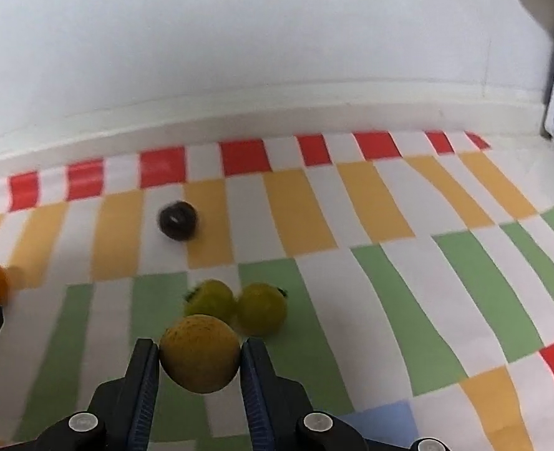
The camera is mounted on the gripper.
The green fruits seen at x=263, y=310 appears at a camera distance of 19.7 cm.
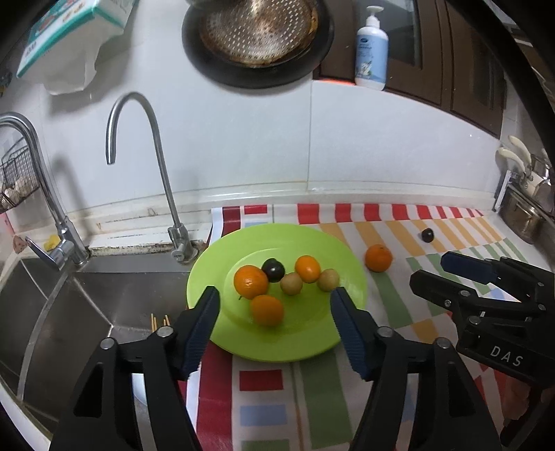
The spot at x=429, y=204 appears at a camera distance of 41.4 cm.
